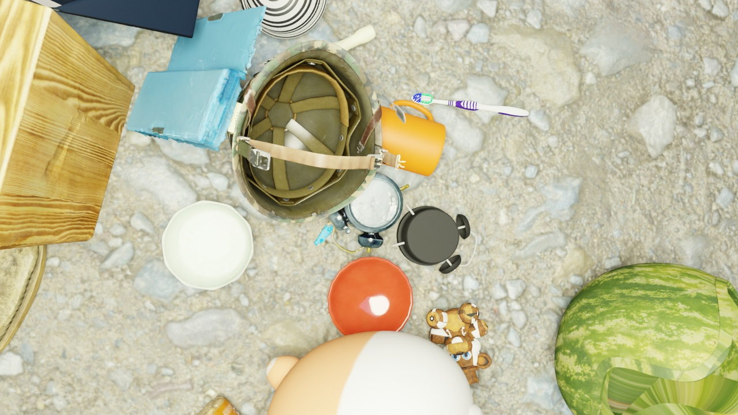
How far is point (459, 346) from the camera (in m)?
0.732
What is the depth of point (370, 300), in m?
0.742
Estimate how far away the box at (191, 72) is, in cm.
65.0
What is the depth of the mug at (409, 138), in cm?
75.8
